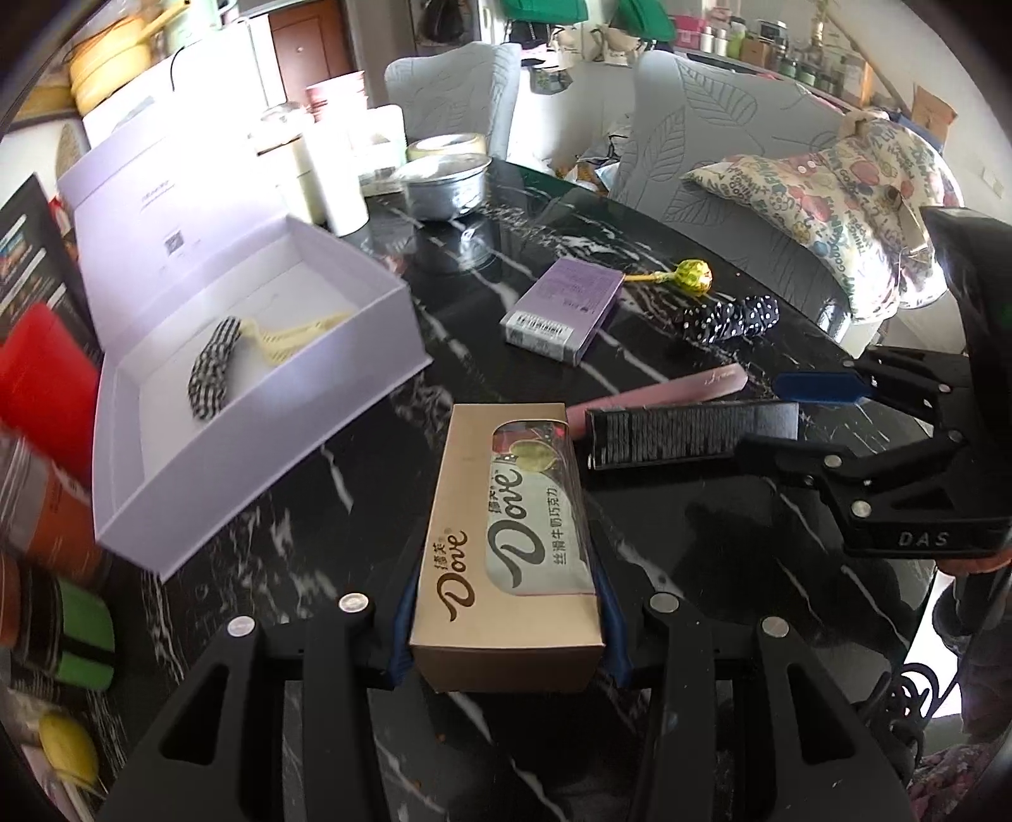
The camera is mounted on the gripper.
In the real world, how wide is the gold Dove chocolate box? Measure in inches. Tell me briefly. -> Maybe 1.6 in.
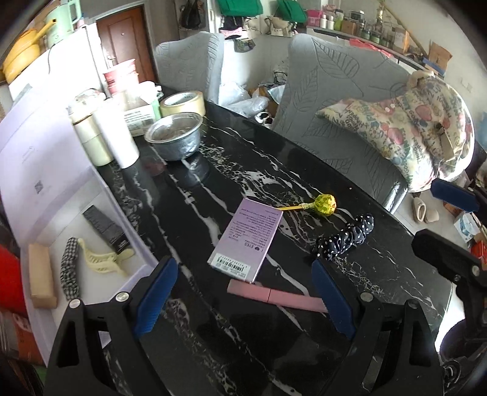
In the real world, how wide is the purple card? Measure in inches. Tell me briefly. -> Maybe 1.9 in.
